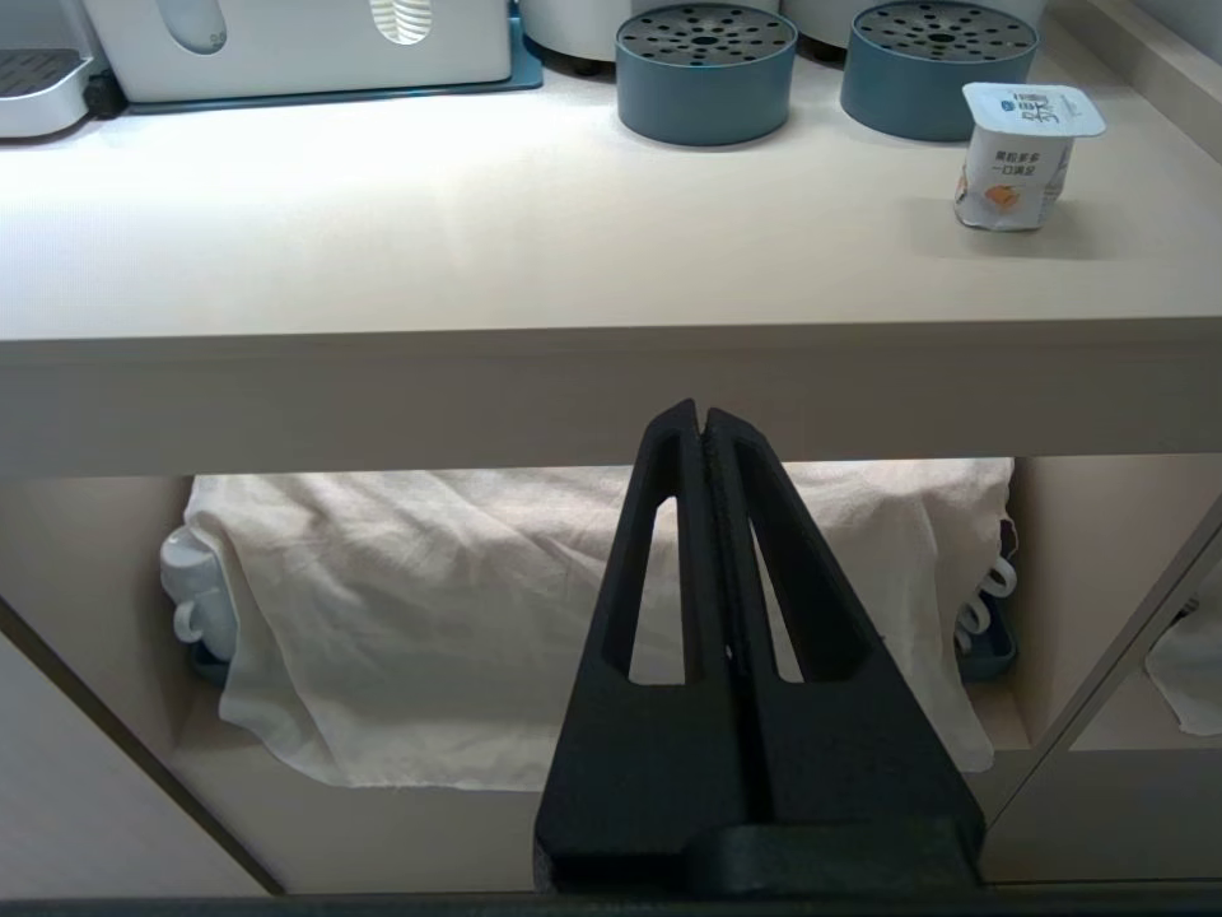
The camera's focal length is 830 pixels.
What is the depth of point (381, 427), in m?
0.444
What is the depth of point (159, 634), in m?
0.754
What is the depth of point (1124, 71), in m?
0.604
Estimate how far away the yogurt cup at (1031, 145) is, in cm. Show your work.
Actual size: about 7.3 cm
Edges: (1026, 229), (1035, 85)
Size in pixels = sqrt((1035 - 1026)^2 + (229 - 85)^2) = 144 px
Depth = focal length * actual size / size in pixels = 830 * 7.3 / 144 = 42.1 cm
